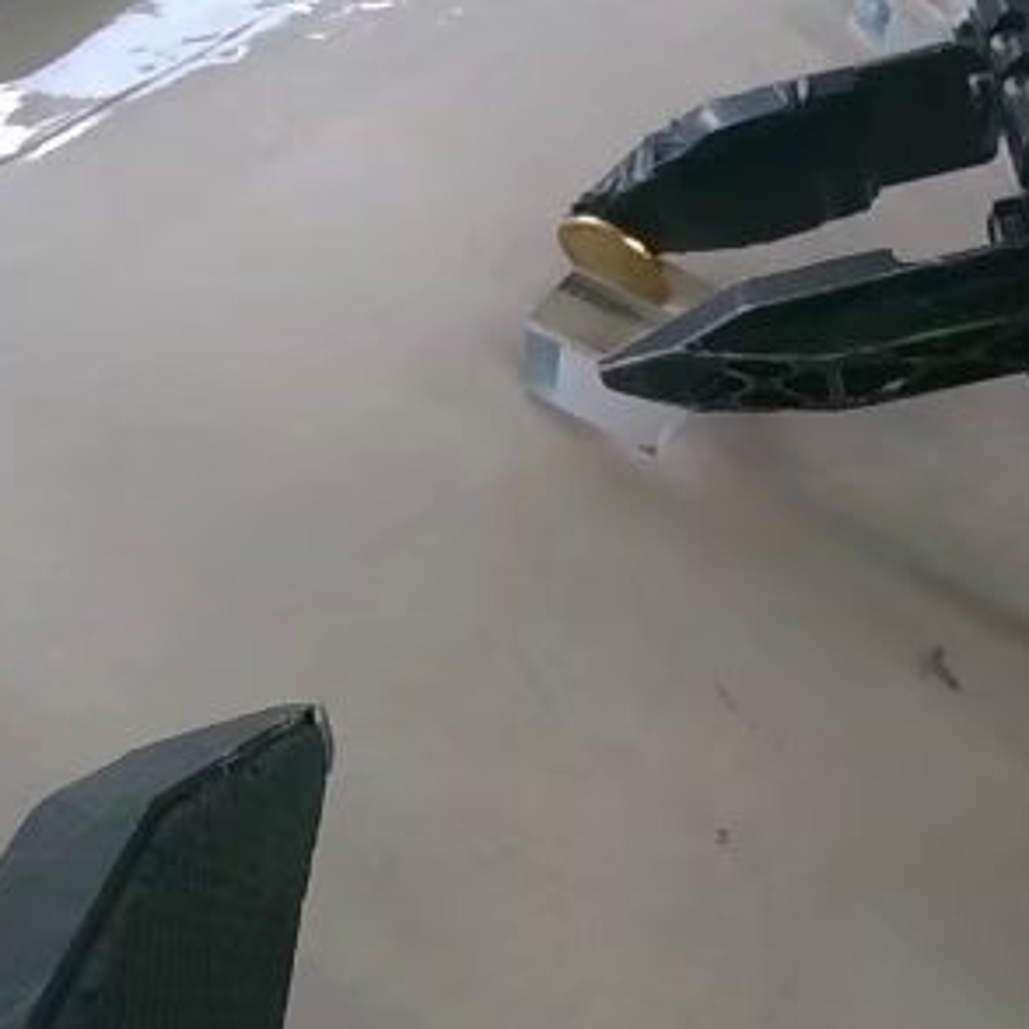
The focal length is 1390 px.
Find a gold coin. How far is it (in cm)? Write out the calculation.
Pixel: (596, 246)
Edges: (560, 229), (666, 282)
Apparent size = sqrt((666 - 560)**2 + (282 - 229)**2) = 119 px
Real size ~ 2.1 cm
Distance = focal length * real size / apparent size = 1390 * 2.1 / 119 = 24.5 cm
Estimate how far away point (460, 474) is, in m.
0.240
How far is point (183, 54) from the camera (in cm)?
28.5
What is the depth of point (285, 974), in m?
0.090
